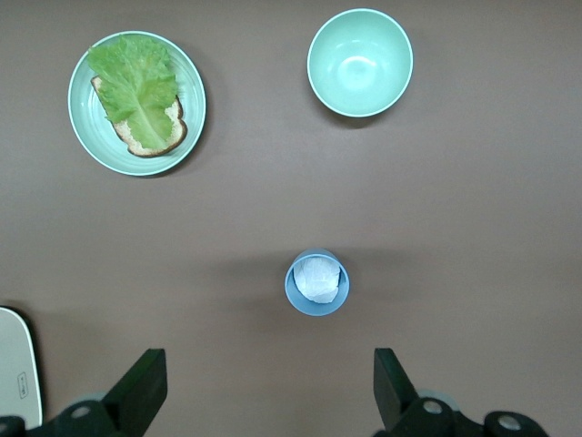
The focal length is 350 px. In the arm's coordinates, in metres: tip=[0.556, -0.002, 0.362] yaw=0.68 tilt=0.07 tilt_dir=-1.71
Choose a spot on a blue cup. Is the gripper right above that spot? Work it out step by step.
Blue cup: pixel (307, 307)
Going straight down, the gripper lands at: (300, 229)
Offset right in the image: about 0.012 m
Offset up in the image: about -0.092 m
Image right, in the arm's axes = (cos(yaw), sin(yaw)) = (cos(0.68), sin(0.68)) = (0.778, 0.629)
Image up, in the arm's axes = (-sin(yaw), cos(yaw)) = (-0.629, 0.778)
Move = offset right * image right + offset up * image up = 0.012 * (0.778, 0.629) + (-0.092) * (-0.629, 0.778) = (0.067, -0.064) m
Target = tip + move = (0.556, -0.002) + (0.067, -0.064) = (0.623, -0.066) m
Distance to move = sqrt(0.067^2 + (-0.064)^2) = 0.093 m
Lined up (within 0.02 m)? 0.093 >= 0.02, so no
